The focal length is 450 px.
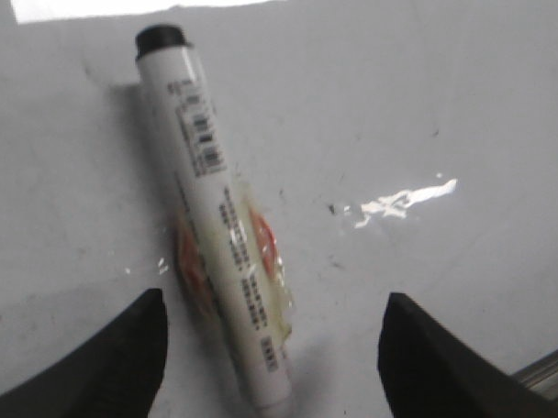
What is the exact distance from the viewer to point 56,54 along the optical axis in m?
0.12

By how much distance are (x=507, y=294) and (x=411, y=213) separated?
60 mm

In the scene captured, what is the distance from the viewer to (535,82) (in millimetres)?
204

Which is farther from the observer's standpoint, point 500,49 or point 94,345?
point 500,49

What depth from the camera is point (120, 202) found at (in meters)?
0.13

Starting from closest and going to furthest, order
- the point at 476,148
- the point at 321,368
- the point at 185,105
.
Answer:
1. the point at 185,105
2. the point at 321,368
3. the point at 476,148

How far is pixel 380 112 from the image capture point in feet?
0.55

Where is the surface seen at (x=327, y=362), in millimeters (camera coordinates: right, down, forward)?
(16, 52, 154)

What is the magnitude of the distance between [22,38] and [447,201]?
153 millimetres

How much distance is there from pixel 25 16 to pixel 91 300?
78 millimetres

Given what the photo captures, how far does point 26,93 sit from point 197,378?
0.09m

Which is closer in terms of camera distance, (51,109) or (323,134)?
(51,109)

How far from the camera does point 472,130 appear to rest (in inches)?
7.33

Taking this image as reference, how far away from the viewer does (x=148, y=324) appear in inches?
3.78

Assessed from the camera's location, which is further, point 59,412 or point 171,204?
point 171,204

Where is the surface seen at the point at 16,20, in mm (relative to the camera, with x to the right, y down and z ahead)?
(-69, -50, 119)

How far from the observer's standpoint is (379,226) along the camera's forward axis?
165mm

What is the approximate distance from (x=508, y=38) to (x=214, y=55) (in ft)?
0.45

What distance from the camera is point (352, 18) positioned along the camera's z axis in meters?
0.16

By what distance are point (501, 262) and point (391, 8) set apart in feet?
0.37

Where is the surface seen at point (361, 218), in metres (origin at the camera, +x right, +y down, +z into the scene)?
(0.029, 0.003, 0.162)

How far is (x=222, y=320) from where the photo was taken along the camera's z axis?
126 millimetres

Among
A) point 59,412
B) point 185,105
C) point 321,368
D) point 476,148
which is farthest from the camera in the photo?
point 476,148
